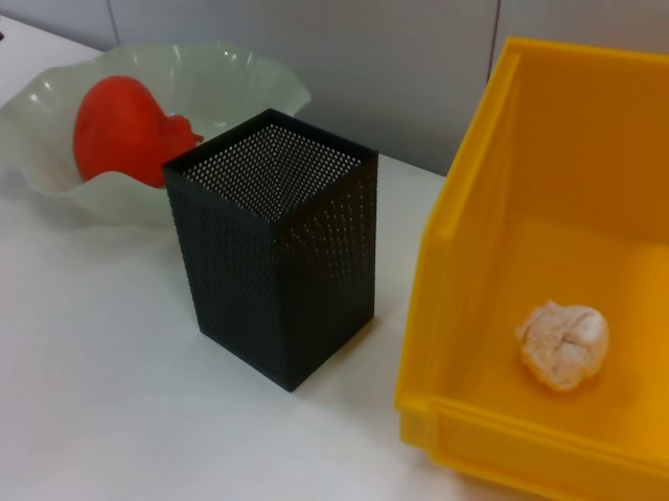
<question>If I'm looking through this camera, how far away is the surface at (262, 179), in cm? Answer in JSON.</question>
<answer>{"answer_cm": 34.3}</answer>
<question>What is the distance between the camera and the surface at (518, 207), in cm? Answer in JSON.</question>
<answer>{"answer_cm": 41.2}</answer>
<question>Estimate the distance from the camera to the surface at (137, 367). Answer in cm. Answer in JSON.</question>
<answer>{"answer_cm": 33.9}</answer>
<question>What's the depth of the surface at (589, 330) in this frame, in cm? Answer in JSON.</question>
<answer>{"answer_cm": 30.8}</answer>
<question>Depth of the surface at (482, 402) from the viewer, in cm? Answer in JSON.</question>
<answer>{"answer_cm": 31.5}</answer>
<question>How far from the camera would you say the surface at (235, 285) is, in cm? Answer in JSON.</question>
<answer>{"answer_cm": 29.9}</answer>
